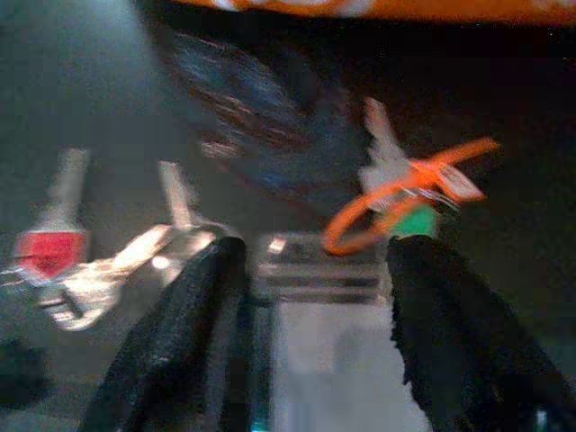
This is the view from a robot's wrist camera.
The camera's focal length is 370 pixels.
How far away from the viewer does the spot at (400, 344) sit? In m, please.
0.114 meters
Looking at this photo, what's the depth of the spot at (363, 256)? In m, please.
0.127 meters
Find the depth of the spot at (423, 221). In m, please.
0.131 meters
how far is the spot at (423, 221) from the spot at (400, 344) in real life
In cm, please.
4.4 centimeters
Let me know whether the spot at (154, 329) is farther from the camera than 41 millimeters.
Yes
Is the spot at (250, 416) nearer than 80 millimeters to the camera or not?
No
